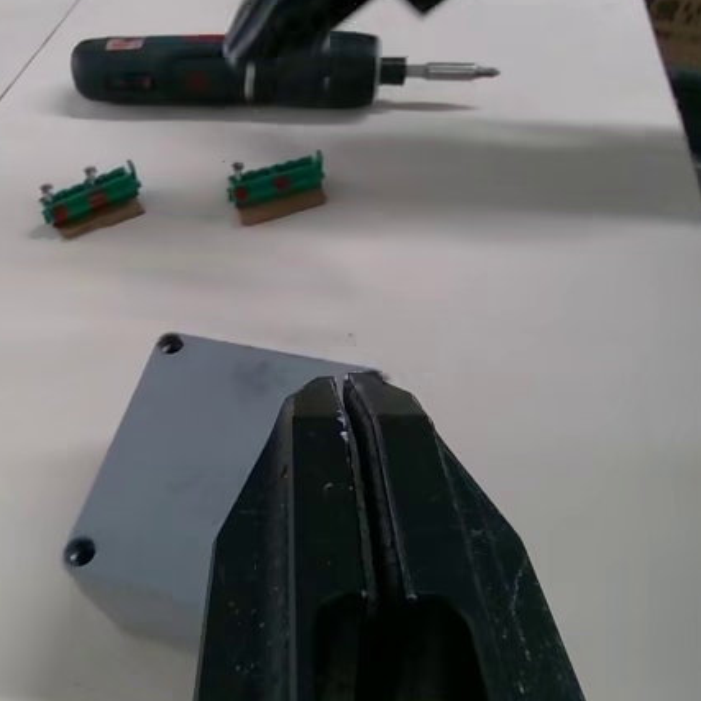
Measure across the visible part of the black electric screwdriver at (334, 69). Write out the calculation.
Real size ~ 24.0 cm
Endpoints: (73, 69), (494, 69)
Size in the image = 494 - 73 = 421 px
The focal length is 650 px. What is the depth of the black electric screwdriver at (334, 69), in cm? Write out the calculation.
Depth = focal length * real size / size in the image = 650 * 24.0 / 421 = 37.1 cm
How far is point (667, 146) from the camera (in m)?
0.343
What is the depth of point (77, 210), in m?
0.314
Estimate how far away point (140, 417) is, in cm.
18.6
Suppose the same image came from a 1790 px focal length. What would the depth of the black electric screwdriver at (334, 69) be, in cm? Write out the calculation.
Depth = focal length * real size / size in the image = 1790 * 24.0 / 421 = 102.0 cm
